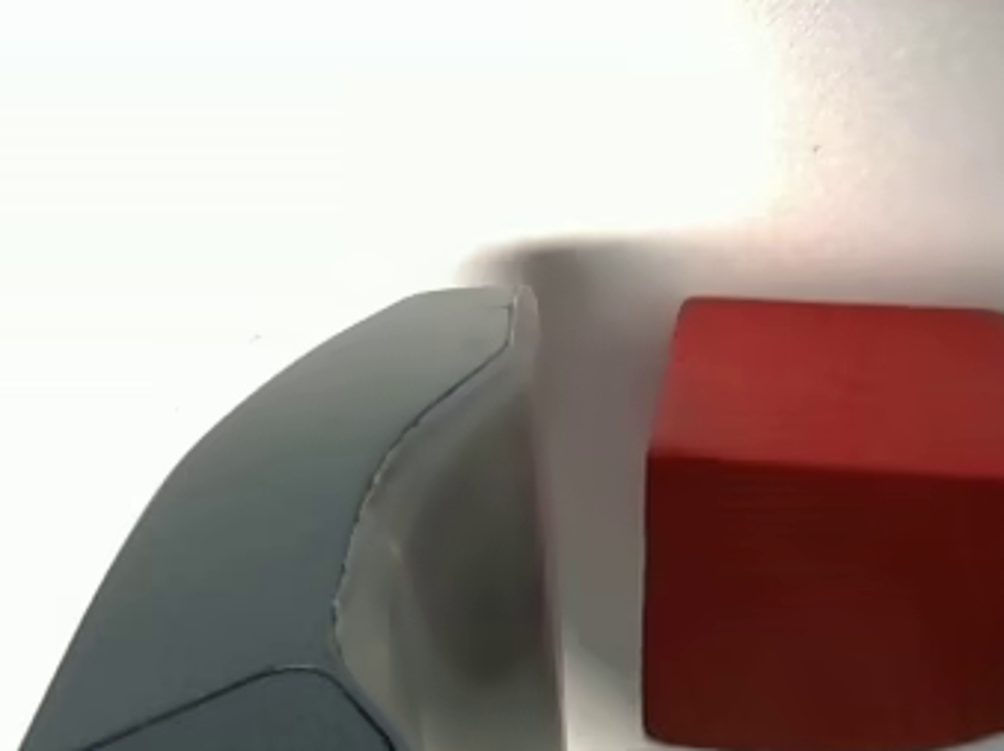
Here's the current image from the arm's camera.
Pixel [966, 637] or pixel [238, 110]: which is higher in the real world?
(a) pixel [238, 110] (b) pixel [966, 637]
(b)
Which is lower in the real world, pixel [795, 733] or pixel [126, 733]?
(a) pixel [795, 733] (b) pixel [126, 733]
(a)
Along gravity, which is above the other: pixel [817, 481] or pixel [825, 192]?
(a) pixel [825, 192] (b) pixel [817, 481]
(b)
